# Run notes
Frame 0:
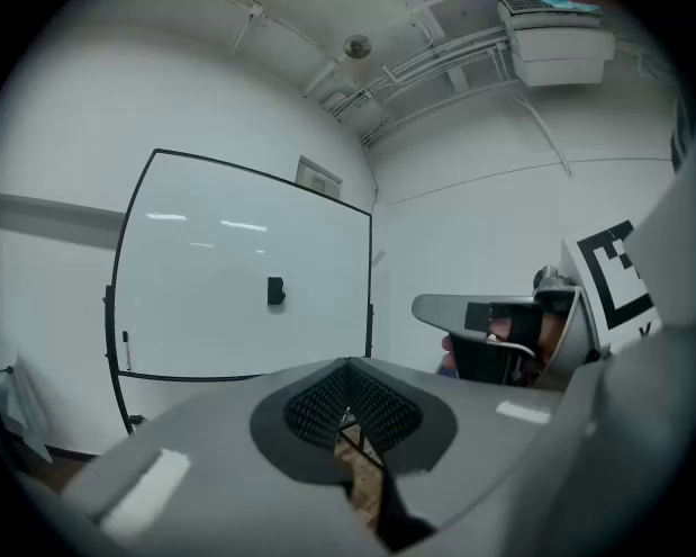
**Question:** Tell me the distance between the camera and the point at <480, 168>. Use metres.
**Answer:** about 1.08 m

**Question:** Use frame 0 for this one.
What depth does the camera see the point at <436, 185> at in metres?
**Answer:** about 1.33 m

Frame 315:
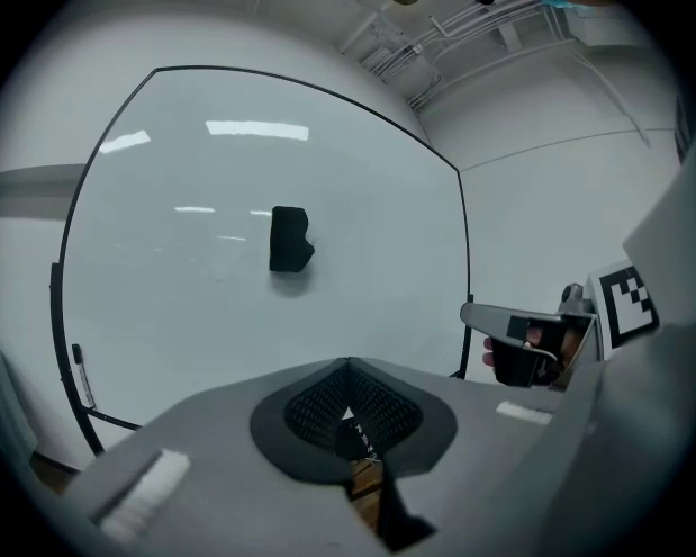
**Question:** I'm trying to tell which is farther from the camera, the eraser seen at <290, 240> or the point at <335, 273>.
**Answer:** the point at <335, 273>

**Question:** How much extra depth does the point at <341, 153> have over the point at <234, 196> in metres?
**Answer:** about 0.10 m

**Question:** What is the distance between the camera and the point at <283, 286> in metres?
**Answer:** about 0.29 m

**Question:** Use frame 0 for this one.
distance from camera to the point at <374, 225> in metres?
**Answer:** about 1.61 m

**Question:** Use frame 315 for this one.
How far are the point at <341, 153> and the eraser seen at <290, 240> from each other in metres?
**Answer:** about 0.26 m

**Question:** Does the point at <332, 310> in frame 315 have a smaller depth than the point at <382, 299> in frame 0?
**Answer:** yes

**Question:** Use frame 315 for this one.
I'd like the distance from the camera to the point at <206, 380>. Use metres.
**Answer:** about 0.22 m

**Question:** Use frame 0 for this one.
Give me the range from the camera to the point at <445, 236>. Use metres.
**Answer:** about 1.28 m

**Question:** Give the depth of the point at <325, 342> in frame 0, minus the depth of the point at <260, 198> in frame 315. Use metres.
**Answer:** 0.53 m

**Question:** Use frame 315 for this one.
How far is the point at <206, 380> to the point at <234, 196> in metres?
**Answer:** about 0.33 m

